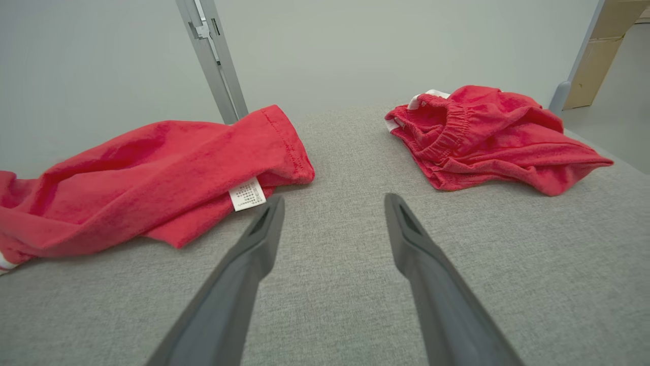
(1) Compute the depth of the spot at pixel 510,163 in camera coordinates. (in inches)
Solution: 8.2 in.
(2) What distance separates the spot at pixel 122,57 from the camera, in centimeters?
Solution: 58.1 cm.
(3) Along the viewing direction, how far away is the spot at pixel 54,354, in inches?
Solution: 5.9 in.
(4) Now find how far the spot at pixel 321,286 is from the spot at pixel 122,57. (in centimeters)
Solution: 73.7 cm.
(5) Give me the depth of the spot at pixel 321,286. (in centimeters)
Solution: 16.8 cm.
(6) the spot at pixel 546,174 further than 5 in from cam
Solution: Yes.
